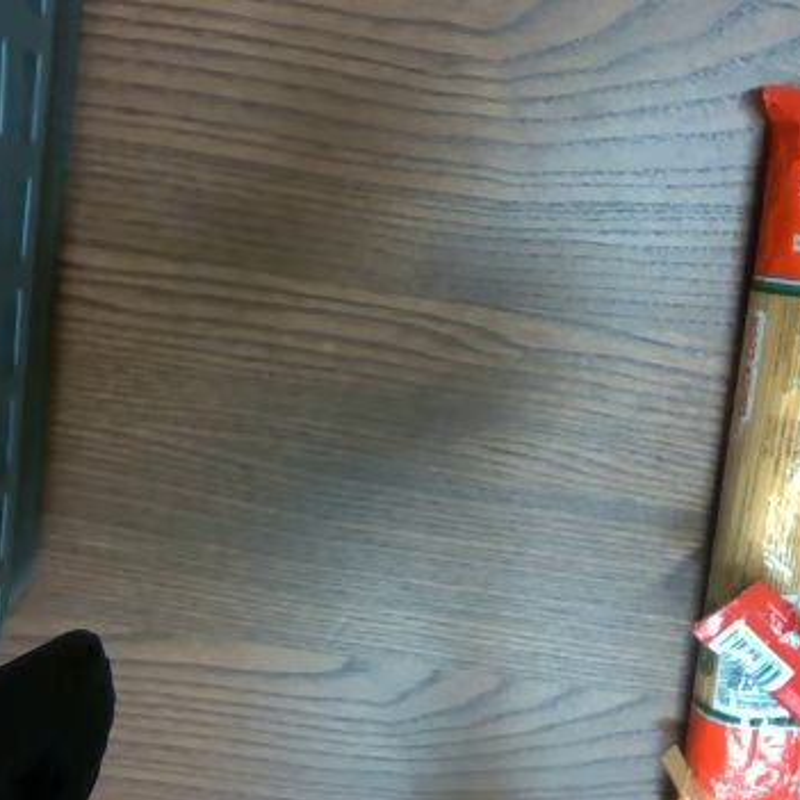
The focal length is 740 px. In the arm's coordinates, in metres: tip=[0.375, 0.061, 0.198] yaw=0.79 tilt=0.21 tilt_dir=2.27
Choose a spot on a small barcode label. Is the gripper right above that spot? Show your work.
Small barcode label: pixel (744, 650)
Where the gripper would land: (479, 372)
Error right in the picture ≈ 0.107 m
Error up in the picture ≈ -0.109 m
Picture right, in the arm's axes = (cos(yaw), sin(yaw)) = (cos(0.79), sin(0.79)) = (0.704, 0.710)
Picture up, in the arm's axes = (-sin(yaw), cos(yaw)) = (-0.710, 0.704)
Move = error right * picture right + error up * picture up = 0.107 * (0.704, 0.710) + (-0.109) * (-0.710, 0.704) = (0.153, -0.001) m
Goal = tip + move = (0.375, 0.061) + (0.153, -0.001) = (0.528, 0.060) m
Length of the move = sqrt(0.153^2 + (-0.001)^2) = 0.153 m
Lined up (within 0.02 m)? 0.153 >= 0.02, so no
